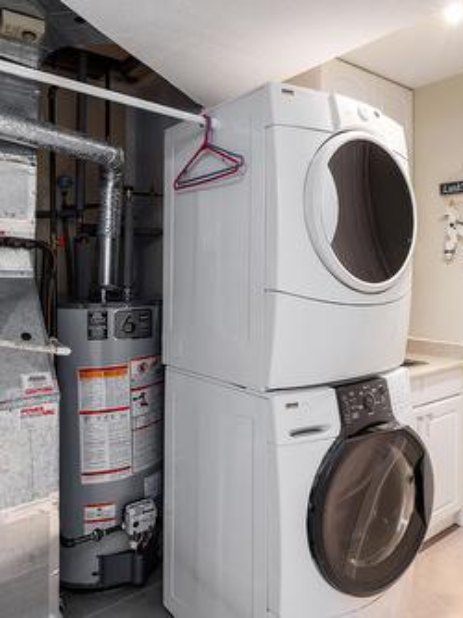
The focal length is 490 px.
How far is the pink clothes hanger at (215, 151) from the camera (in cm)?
172.7
